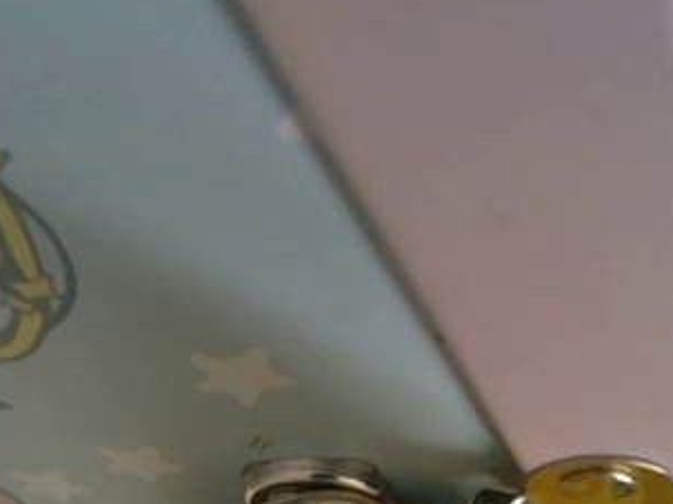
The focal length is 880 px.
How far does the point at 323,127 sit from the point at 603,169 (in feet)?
0.049

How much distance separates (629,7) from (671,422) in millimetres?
35

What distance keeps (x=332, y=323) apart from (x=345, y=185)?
0.013 m

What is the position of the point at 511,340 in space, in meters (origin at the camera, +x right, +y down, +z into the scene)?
(0.012, 0.006, 0.059)

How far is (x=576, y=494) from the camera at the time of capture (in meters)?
0.069

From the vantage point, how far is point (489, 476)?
7.2cm

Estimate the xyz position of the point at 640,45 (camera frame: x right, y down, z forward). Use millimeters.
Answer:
(14, -10, 42)

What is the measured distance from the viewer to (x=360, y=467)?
0.244ft

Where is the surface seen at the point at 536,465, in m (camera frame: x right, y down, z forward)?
(0.016, 0.017, 0.070)

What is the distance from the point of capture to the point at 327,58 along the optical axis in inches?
1.73

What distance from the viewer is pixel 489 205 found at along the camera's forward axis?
0.164ft

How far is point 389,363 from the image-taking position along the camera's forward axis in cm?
6.2

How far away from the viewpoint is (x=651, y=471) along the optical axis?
0.067 metres

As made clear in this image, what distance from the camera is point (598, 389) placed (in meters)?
0.062

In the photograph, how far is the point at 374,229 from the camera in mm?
52
